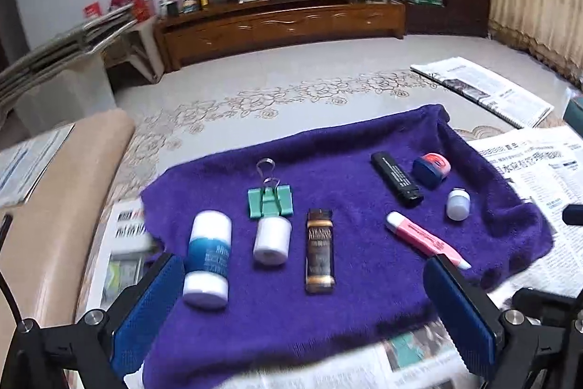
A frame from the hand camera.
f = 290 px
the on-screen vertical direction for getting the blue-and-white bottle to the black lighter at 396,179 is up
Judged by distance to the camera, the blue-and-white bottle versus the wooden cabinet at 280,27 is closer.
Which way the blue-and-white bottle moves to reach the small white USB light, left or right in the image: right.
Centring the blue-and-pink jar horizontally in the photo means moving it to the left.
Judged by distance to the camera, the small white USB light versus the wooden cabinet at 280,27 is closer.
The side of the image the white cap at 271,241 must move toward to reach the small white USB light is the right.
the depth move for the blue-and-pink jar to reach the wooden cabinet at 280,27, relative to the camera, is farther
